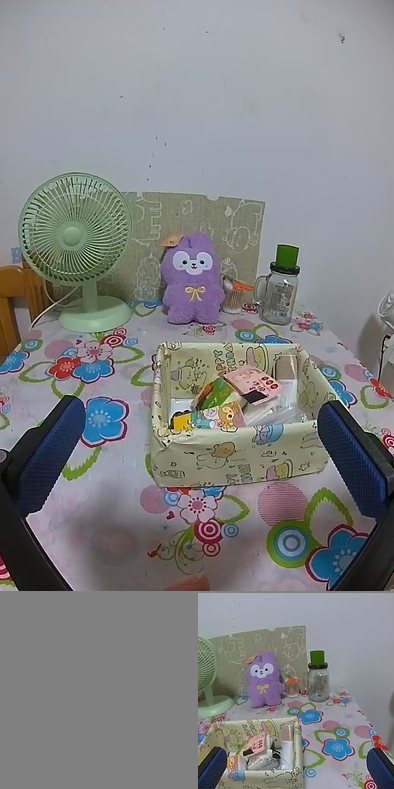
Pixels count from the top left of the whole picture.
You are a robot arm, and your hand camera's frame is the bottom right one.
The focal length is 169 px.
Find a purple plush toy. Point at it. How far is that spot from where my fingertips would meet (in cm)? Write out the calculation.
Where the fingertips would meet: pixel (297, 747), depth ≈ 12.9 cm
Purple plush toy: pixel (264, 681), depth ≈ 61.0 cm
Ahead = object depth - fingertip depth = 61.0 - 12.9 = 48.1 cm
Right of the fingertips ≈ -11.7 cm
Down from the fingertips ≈ -10.5 cm
Straight-line distance = √(ahead² + right² + down²) = √(48.1² + (-11.7)² + (-10.5)²) = 50.6 cm
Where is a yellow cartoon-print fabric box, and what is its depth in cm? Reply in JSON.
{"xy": [264, 782], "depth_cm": 23.0}
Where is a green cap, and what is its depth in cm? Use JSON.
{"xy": [317, 658], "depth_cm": 56.8}
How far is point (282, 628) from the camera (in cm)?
64.4
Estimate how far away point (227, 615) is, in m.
0.604
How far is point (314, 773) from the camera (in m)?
0.328
